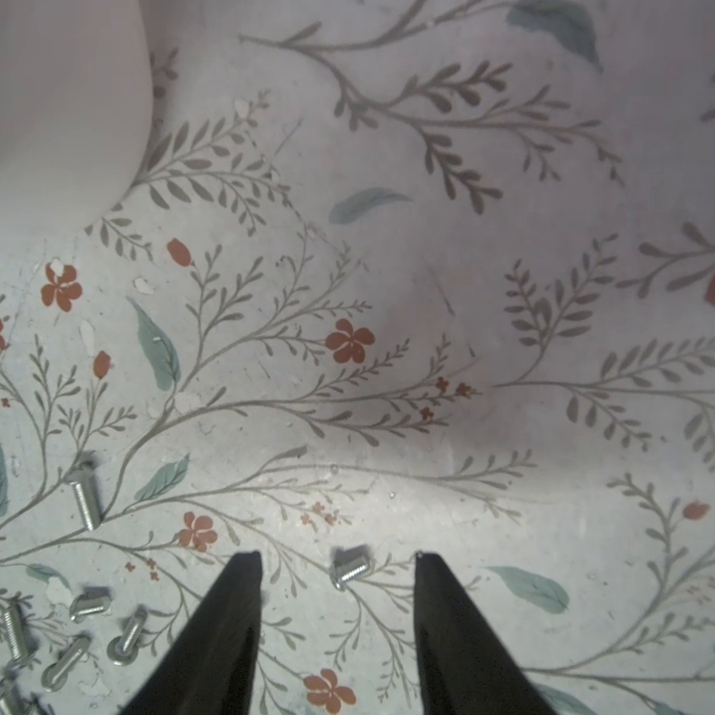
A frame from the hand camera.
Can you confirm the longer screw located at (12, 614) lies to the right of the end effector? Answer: No.
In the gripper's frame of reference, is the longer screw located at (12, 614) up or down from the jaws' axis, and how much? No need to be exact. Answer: 8 centimetres down.
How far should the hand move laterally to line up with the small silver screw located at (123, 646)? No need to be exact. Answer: 8 centimetres left.
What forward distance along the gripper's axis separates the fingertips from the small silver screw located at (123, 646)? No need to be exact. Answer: Approximately 3 centimetres.
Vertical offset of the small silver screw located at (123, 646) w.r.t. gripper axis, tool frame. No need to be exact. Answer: 8 centimetres down.
